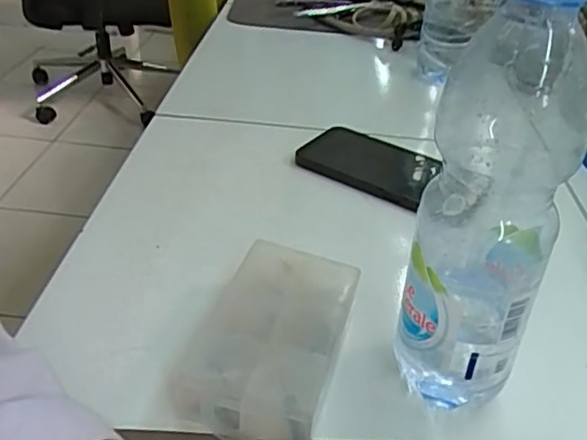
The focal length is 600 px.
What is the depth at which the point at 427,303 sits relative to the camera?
0.294 metres

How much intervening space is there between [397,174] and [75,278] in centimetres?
29.7

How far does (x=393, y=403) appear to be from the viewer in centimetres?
33.8

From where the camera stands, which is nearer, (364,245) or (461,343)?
(461,343)

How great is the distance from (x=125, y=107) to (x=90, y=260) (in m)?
2.206

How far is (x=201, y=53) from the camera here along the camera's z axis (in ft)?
2.655

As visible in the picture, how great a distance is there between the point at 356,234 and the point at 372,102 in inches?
23.53

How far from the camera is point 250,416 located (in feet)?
0.983

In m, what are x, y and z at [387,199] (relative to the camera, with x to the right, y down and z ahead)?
(0.079, -0.017, 0.501)

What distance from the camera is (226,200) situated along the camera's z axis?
52.2 centimetres

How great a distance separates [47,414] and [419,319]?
0.563ft

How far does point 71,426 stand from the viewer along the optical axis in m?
0.232

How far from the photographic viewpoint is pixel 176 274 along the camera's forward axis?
420 millimetres

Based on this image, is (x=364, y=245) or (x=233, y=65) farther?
(x=233, y=65)

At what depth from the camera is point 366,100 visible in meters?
1.047

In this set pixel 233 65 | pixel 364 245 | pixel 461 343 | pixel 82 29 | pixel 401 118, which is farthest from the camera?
pixel 82 29

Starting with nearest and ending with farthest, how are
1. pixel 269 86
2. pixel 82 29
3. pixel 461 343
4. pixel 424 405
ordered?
pixel 461 343, pixel 424 405, pixel 269 86, pixel 82 29

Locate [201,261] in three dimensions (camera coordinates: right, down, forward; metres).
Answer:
(-0.065, 0.029, 0.431)

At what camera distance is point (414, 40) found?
0.814m

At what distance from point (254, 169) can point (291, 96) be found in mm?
441

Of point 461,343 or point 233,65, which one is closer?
point 461,343

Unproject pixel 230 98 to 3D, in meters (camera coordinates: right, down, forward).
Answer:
(-0.097, -0.188, 0.927)

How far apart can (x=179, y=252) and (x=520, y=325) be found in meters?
0.250
